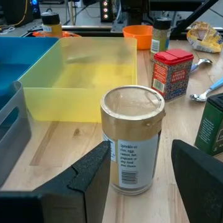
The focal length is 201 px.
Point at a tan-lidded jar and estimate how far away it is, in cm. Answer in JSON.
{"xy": [130, 139], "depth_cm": 17.5}
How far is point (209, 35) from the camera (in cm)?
59.2
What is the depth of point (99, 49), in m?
0.50
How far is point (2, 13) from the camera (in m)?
3.72
